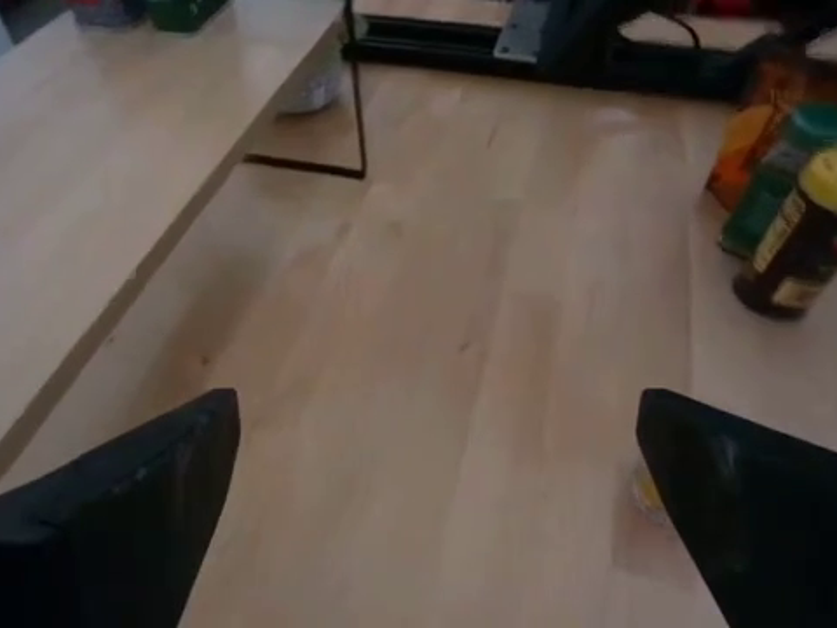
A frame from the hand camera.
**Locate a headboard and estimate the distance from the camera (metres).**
Not in the image.

